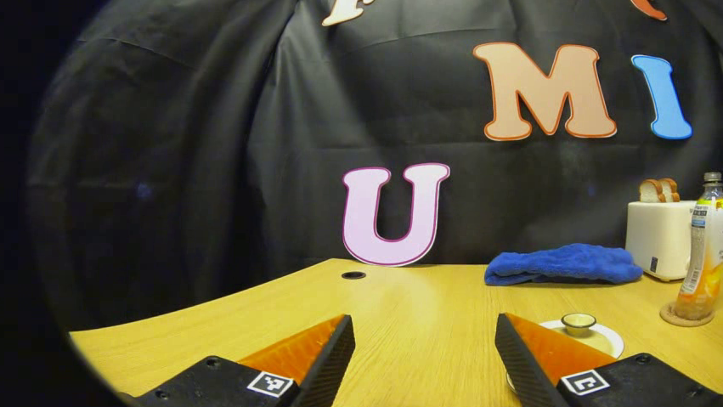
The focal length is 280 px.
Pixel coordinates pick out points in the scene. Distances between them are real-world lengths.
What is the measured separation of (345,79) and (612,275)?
100.5cm

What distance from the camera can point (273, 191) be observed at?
0.839 m

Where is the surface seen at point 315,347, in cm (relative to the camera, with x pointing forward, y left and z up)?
(10.7, 2.5, -7.3)

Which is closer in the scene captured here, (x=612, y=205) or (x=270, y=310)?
(x=270, y=310)

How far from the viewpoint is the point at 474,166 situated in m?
0.680

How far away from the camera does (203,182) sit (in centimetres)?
73.1

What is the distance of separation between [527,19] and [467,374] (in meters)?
1.022

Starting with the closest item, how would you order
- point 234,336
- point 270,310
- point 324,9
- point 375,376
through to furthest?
point 375,376 → point 234,336 → point 270,310 → point 324,9

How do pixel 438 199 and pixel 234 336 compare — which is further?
pixel 438 199

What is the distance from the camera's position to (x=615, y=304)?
249mm

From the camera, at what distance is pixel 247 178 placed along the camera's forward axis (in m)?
0.840

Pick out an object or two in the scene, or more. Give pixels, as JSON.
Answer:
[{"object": "bottle", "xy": [704, 246]}]

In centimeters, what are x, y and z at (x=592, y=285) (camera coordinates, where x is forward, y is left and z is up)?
(34.5, -41.3, -18.4)

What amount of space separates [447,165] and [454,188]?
0.076 meters

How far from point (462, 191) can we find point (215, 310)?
65.8 centimetres

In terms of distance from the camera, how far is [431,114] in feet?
2.412

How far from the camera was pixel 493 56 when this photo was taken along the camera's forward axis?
599 millimetres

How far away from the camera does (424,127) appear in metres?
0.747
